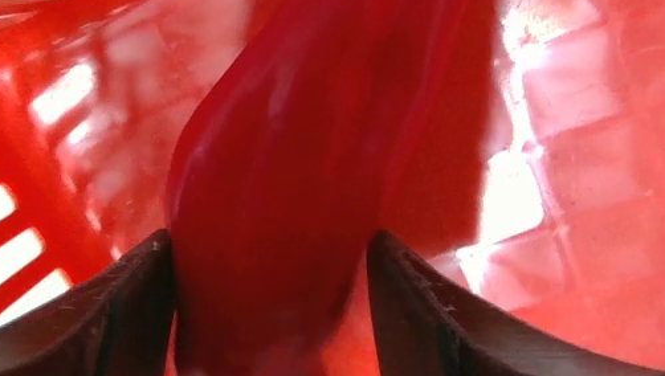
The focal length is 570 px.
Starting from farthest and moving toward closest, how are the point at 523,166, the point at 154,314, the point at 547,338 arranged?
the point at 523,166 > the point at 154,314 > the point at 547,338

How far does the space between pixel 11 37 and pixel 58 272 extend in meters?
0.07

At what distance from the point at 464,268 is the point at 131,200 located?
0.09m

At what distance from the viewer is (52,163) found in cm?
15.5

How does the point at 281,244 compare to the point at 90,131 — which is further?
the point at 90,131

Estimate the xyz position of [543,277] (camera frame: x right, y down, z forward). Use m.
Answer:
(0.054, 0.023, 0.153)

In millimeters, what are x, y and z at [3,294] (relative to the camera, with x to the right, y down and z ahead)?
(-84, 27, 141)

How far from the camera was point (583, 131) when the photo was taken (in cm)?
13.5

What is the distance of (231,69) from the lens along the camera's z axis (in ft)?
0.37

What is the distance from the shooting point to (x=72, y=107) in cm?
14.9

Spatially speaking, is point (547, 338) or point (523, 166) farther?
point (523, 166)

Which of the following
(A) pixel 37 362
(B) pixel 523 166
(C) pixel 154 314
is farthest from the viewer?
(B) pixel 523 166

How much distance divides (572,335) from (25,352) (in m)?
0.14

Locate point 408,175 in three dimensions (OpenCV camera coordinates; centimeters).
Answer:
(1.9, -0.3, 14.6)

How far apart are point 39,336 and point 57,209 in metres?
0.09

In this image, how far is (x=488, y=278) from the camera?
156mm

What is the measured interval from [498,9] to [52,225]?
0.13 metres

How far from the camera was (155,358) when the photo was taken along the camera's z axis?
0.386ft

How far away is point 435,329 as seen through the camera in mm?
87

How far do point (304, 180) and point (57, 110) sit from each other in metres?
0.08

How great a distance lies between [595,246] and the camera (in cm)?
14.8

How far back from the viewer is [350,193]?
4.83 inches

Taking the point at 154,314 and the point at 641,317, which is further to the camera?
the point at 641,317
